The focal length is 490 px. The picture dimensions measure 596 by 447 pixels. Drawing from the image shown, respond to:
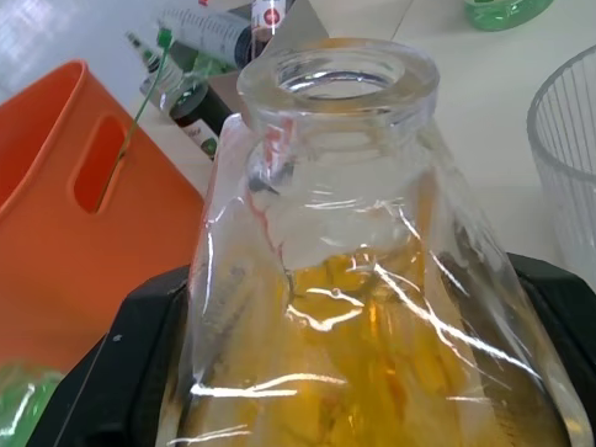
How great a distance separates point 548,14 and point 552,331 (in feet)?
1.116

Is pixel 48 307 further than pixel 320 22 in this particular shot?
No

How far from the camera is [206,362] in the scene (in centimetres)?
6.3

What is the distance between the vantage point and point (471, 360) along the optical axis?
62 mm

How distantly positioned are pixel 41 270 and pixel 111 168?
0.263 ft

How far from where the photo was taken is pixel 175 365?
2.51 inches

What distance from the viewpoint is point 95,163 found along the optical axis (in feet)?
0.963

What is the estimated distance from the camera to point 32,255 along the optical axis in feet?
0.819

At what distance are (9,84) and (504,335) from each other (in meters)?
0.778

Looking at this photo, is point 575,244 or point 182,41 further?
point 182,41

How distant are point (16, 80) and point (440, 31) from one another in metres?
0.596

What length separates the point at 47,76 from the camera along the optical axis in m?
0.337

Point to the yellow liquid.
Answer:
[372,421]

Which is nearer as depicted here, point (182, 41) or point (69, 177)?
point (69, 177)

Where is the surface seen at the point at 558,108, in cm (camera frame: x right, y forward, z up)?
(9.6, 17.8, 4.2)

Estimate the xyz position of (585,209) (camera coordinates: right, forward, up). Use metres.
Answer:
(0.096, 0.160, 0.005)

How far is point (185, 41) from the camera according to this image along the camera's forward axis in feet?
1.596

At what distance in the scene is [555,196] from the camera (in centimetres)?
16.8
